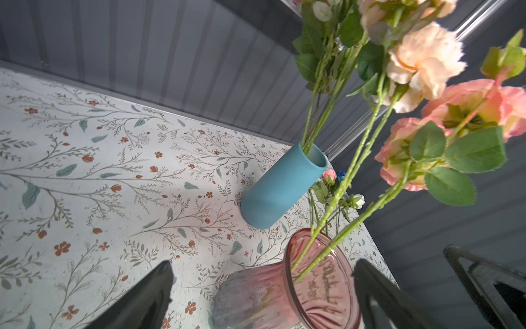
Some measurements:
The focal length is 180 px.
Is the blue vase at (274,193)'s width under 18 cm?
Yes.

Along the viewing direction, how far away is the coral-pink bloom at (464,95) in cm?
Approximately 18.1 cm.

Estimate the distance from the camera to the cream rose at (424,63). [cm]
Approximately 16.4 cm.

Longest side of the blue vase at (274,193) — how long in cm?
Approximately 22.1 cm.

